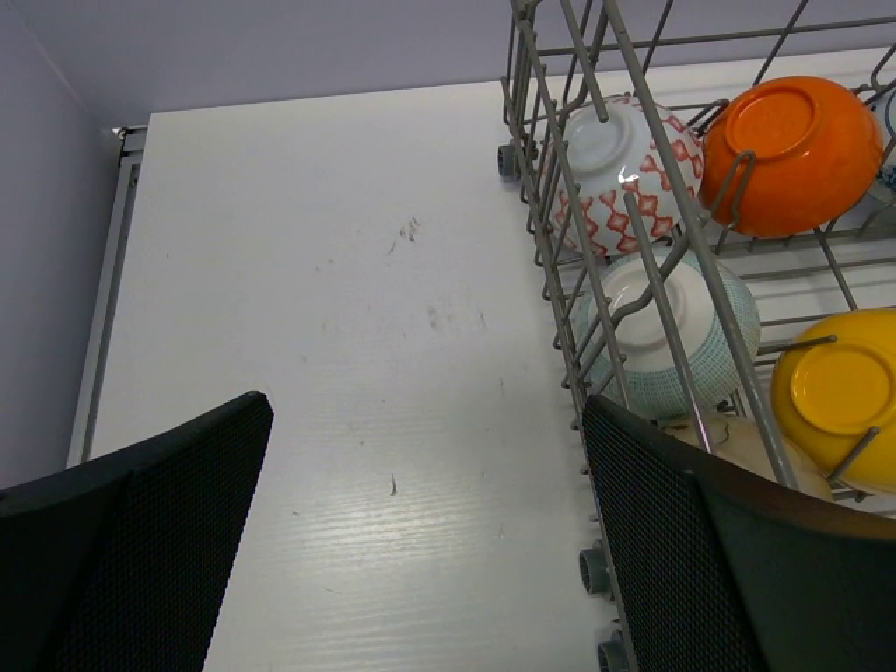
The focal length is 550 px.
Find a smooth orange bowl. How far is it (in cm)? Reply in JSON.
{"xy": [814, 136], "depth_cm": 34.0}
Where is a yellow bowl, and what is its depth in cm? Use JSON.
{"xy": [832, 388], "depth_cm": 29.8}
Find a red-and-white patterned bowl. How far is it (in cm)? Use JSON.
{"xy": [613, 157], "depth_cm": 34.4}
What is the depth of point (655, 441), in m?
0.106
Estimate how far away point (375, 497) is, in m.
0.379
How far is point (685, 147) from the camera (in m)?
0.354
